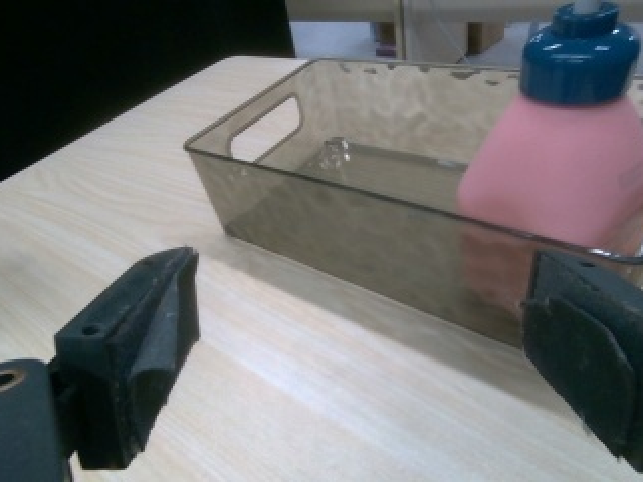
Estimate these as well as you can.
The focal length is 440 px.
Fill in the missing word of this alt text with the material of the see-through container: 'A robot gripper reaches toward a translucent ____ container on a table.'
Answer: Plastic
Find the distance between the bottle located at x=561, y=171 and the camera.
Answer: Depth: 161mm.
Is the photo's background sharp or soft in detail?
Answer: The background looks soft and slightly blurry.
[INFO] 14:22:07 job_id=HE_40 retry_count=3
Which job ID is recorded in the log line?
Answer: HE_40
depth of pixel x=53, y=47
Answer: Somewhere near 941mm.
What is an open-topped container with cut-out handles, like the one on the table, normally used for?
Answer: It is normally used for storing, organizing and carrying small items.
For this image, is the camera closer to pixel x=67, y=33 or not, when compared with the bin located at x=346, y=215? Reply YES or NO.
Answer: NO
